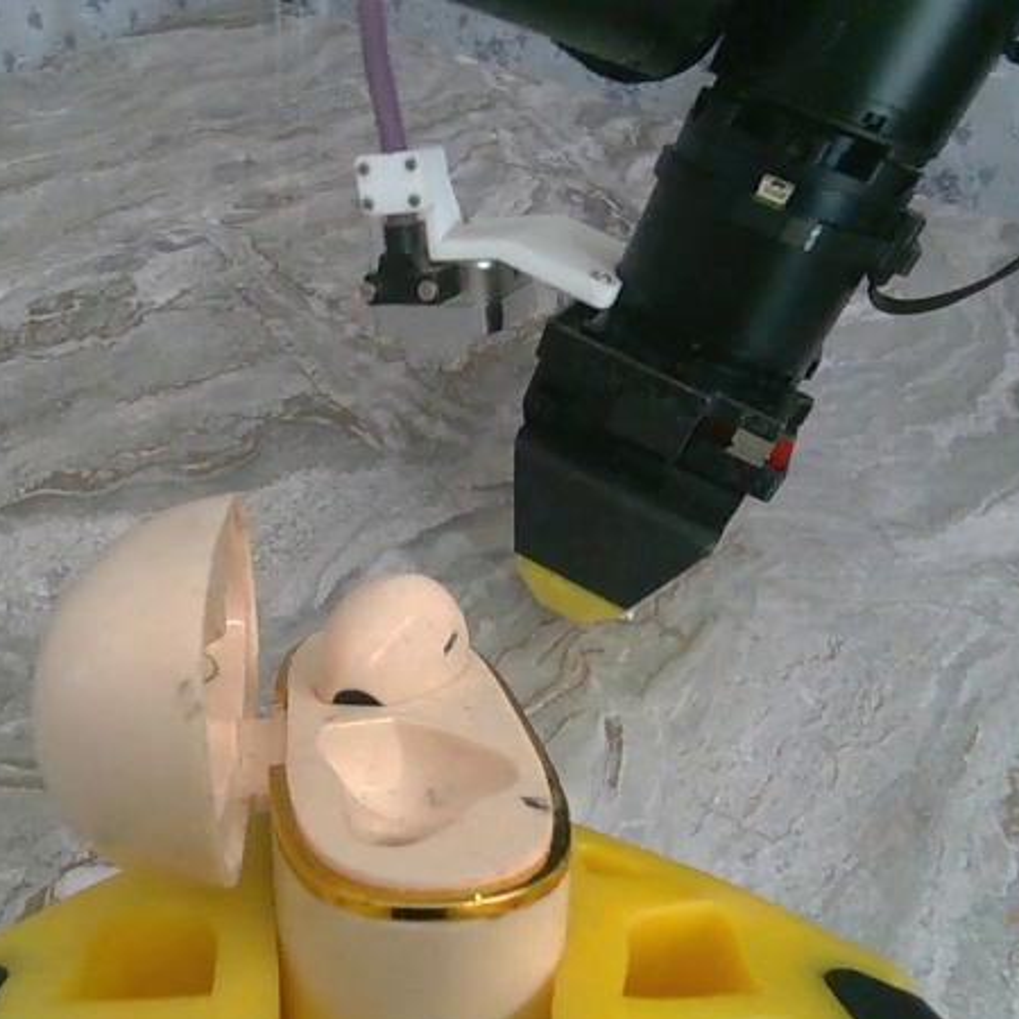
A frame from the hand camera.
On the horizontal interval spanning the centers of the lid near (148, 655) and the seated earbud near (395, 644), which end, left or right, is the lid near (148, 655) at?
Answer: left
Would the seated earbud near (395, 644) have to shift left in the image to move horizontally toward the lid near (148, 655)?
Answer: yes
